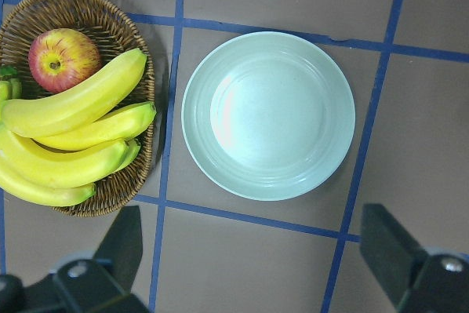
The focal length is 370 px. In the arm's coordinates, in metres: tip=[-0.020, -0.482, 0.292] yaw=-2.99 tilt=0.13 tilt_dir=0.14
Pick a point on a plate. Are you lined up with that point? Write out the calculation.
Plate: pixel (269, 112)
Where the gripper would land: (270, 107)
Offset right in the image ≈ -0.001 m
Offset up in the image ≈ -0.006 m
Image right, in the arm's axes = (cos(yaw), sin(yaw)) = (cos(-2.99), sin(-2.99)) = (-0.989, -0.151)
Image up, in the arm's axes = (-sin(yaw), cos(yaw)) = (0.151, -0.989)
Move = offset right * image right + offset up * image up = -0.001 * (-0.989, -0.151) + (-0.006) * (0.151, -0.989) = (0.000, 0.006) m
Goal = tip + move = (-0.020, -0.482) + (0.000, 0.006) = (-0.020, -0.476) m
Distance to move = sqrt(0.000^2 + 0.006^2) = 0.006 m
Lined up (within 0.02 m)? 0.006 < 0.02, so yes
